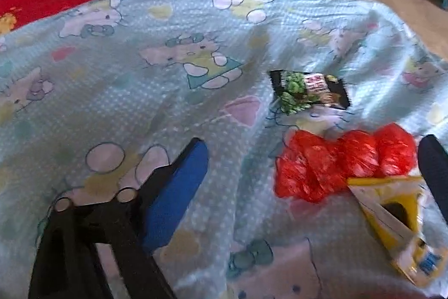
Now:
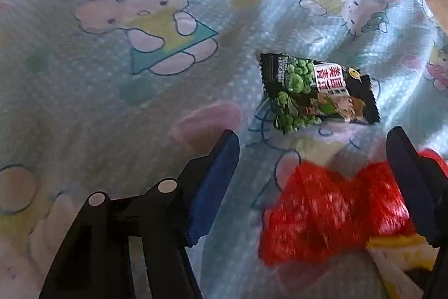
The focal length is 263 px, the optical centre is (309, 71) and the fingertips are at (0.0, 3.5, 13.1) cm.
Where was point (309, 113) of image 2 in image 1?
[302, 102]
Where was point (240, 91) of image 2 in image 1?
[259, 91]
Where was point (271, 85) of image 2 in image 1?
[278, 88]
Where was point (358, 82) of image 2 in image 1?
[335, 83]
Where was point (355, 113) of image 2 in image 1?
[333, 101]
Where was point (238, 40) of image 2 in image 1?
[255, 66]
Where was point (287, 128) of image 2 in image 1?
[289, 111]
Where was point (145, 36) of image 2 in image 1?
[195, 67]
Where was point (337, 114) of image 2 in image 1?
[320, 101]
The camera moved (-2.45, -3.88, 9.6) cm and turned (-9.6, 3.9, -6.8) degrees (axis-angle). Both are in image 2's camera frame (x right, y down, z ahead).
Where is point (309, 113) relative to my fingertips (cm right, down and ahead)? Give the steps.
Same point in image 1: (302, 102)
Lens distortion: small
With the camera's turn undone = (302, 102) rotated by (9.6, -3.9, 6.8) degrees = (283, 56)
Shift in y = 56 - 113 = -57 px
Pixels from centre = 56 - 71 = -15 px
Depth = (focal length × move down - pixels from centre × move ahead) / shift = (263 × (-3.88) - (-15) × 9.6) / (-57) = (-1020.44 - (-144)) / (-57) = -876.44 / (-57) = 15.4 cm
Right of the camera = (x - centre x) × depth / focal length = (309 - 309) × 15.4 / 263 = 0.0 cm
Down from the camera = (y - centre y) × depth / focal length = (113 - 71) × 15.4 / 263 = 2.5 cm
Offset = (right, down, depth) - fingertips = (0.0, 2.5, 15.4) - (0.0, 3.5, 13.1) = (0.0, -1.0, 2.3) cm
If I closed now, would that point be between the fingertips? no
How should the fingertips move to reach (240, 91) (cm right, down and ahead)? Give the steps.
Same point in image 1: (259, 91)
Lens distortion: small
With the camera's turn undone = (259, 91) rotated by (9.6, -3.9, 6.8) degrees = (241, 40)
Shift in y = 40 - 91 = -51 px
Pixels from centre = 40 - 71 = -31 px
Depth = (focal length × move down - pixels from centre × move ahead) / shift = (263 × (-3.88) - (-31) × 9.6) / (-51) = (-1020.44 - (-297.6)) / (-51) = -722.84 / (-51) = 14.2 cm
Right of the camera = (x - centre x) × depth / focal length = (240 - 309) × 14.2 / 263 = -3.7 cm
Down from the camera = (y - centre y) × depth / focal length = (91 - 71) × 14.2 / 263 = 1.1 cm
Offset = (right, down, depth) - fingertips = (-3.7, 1.1, 14.2) - (0.0, 3.5, 13.1) = (-3.7, -2.4, 1.1) cm
If I closed now, would that point be between the fingertips? no
